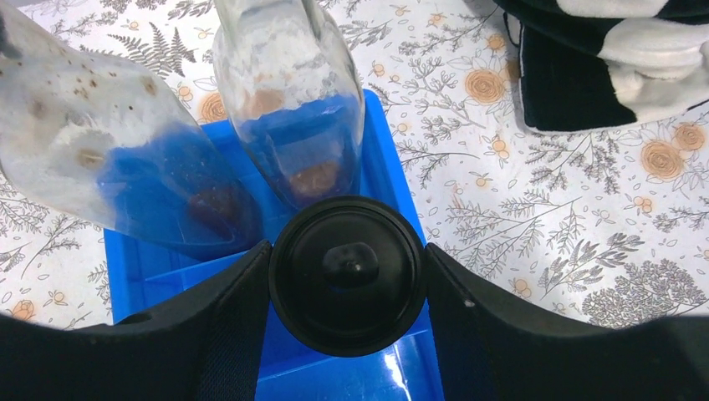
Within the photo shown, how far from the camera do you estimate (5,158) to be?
0.373 feet

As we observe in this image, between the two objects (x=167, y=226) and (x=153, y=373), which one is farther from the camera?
(x=167, y=226)

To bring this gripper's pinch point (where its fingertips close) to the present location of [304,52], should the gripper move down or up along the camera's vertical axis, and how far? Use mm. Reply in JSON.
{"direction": "up", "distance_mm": 70}

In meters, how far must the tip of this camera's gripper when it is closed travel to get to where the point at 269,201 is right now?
0.18

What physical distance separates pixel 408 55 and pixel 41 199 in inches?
12.94

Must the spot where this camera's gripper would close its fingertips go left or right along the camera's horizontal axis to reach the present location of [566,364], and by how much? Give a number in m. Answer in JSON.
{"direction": "right", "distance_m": 0.032}

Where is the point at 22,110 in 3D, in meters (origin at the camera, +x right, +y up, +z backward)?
(-0.097, 0.027, -0.103)

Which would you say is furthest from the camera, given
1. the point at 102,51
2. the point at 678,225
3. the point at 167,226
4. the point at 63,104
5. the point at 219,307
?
the point at 102,51

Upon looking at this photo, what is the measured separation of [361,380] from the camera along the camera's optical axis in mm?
282

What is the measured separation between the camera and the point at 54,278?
302mm

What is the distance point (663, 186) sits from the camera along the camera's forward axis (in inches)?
13.14

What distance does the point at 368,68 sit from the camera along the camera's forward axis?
0.36m

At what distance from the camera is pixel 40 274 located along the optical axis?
0.993 ft

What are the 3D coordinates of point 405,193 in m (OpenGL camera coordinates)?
(0.032, 0.007, -0.239)

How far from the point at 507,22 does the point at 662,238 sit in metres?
0.26

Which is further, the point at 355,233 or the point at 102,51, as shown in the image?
the point at 102,51

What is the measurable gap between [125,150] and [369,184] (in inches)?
8.59

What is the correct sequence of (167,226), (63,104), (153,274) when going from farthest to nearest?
1. (153,274)
2. (167,226)
3. (63,104)

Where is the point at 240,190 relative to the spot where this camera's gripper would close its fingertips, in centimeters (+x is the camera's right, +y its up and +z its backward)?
(-7.8, 2.8, -9.9)

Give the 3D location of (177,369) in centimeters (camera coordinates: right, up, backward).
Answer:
(-3.3, -3.0, -6.6)

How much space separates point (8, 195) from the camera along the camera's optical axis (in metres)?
0.32

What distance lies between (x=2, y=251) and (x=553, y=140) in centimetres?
50.8

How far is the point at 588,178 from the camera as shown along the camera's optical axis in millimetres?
335

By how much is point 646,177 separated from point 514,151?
127 millimetres

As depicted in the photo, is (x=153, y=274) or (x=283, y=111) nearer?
(x=283, y=111)

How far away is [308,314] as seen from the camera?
13.4 cm

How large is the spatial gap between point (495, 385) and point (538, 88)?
335 mm
